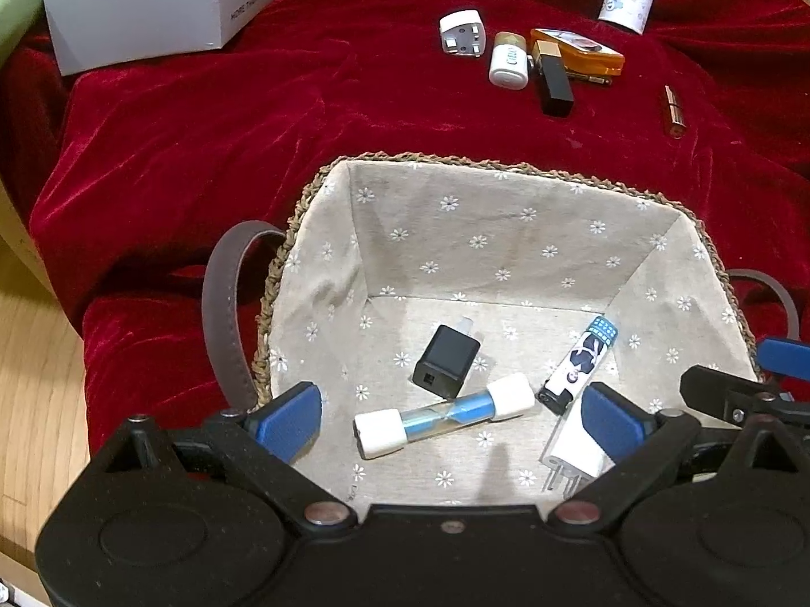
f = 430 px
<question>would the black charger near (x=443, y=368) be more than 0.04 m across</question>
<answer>nope</answer>
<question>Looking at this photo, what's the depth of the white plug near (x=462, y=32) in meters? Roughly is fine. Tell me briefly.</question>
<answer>Measured from the camera, the white plug near (x=462, y=32) is 0.32 m away.</answer>
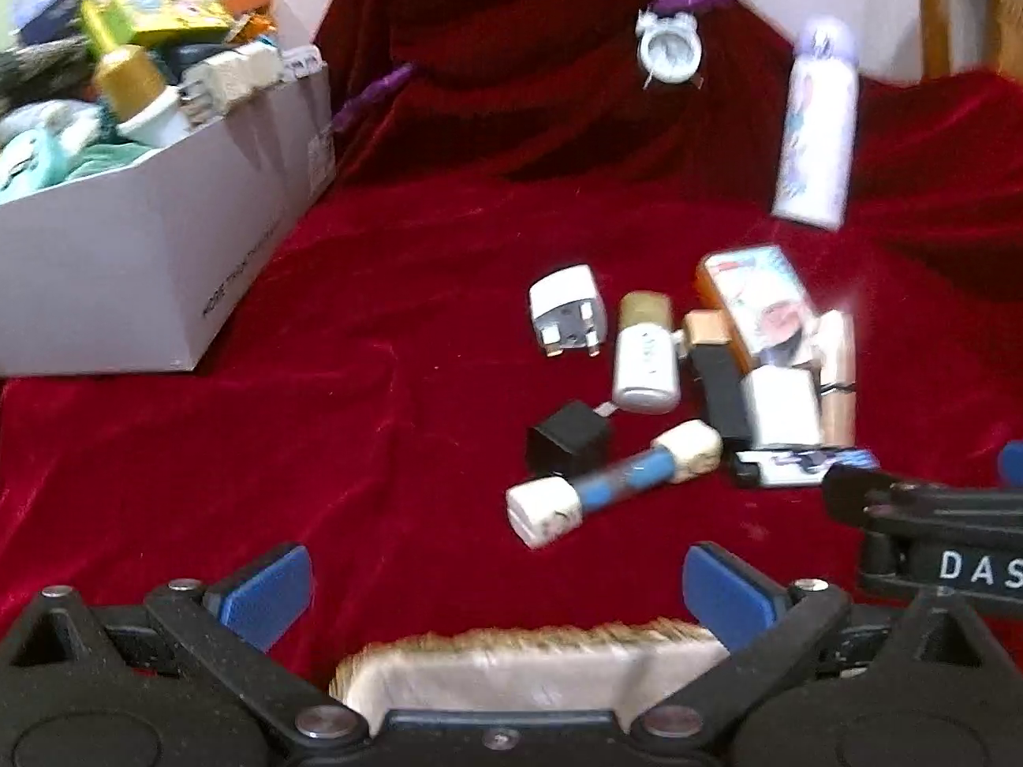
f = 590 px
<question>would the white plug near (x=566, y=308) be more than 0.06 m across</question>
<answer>nope</answer>
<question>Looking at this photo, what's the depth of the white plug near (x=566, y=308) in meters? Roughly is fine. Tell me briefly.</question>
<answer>Measured from the camera, the white plug near (x=566, y=308) is 0.30 m away.</answer>
